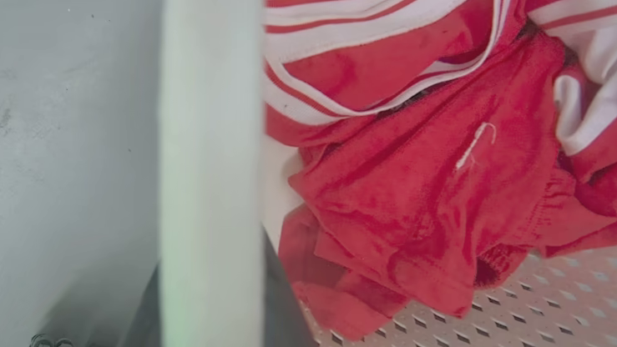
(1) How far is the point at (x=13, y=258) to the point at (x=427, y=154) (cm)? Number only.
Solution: 40.4
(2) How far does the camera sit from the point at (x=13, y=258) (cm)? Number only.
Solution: 37.2
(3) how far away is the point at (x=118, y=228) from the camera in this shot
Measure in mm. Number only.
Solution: 413
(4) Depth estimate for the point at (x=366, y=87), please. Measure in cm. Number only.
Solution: 21.5
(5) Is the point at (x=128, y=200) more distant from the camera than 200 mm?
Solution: Yes.
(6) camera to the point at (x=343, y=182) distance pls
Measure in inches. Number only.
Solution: 8.8
